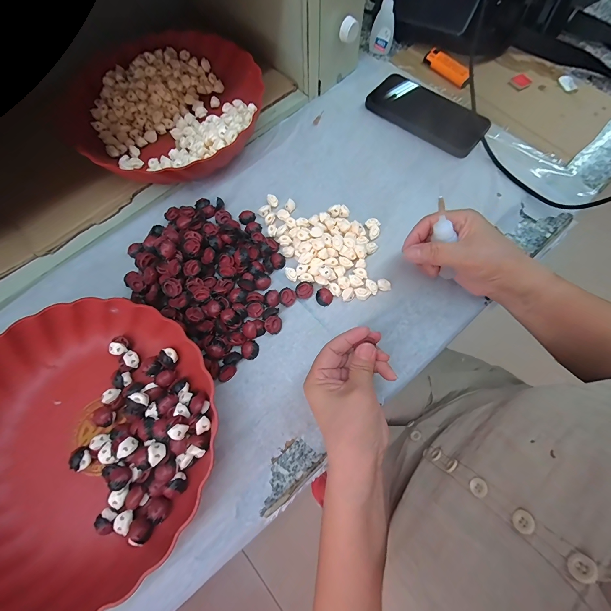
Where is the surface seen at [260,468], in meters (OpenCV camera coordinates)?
(-0.042, 0.153, 0.272)

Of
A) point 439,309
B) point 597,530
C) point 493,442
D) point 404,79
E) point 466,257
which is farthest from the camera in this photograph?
point 404,79

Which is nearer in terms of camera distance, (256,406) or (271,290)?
(256,406)

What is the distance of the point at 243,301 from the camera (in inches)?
12.33

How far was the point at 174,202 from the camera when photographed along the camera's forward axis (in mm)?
379

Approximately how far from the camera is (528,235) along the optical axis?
0.356 m

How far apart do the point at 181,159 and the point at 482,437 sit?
1.398ft

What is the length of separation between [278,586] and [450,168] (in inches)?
46.39

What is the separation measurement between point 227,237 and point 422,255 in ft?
0.686

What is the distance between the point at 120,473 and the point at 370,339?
24.7cm

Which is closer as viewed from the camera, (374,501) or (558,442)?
(558,442)

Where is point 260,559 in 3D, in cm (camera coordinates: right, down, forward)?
(-13.9, 78.4, 89.7)

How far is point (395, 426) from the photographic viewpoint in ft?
1.267

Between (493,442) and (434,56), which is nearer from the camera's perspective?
(493,442)

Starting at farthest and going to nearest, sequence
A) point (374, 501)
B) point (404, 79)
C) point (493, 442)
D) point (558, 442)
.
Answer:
point (404, 79) > point (374, 501) > point (493, 442) > point (558, 442)

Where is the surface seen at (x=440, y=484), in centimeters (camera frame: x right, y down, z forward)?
(10.6, 14.1, 22.8)

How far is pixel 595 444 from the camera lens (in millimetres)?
180

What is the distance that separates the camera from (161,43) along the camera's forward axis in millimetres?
403

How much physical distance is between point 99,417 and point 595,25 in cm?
88.2

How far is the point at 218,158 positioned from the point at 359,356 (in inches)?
10.93

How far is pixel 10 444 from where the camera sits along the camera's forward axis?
28.6 centimetres

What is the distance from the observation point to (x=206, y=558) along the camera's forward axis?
248 mm

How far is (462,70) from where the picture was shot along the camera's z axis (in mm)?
430
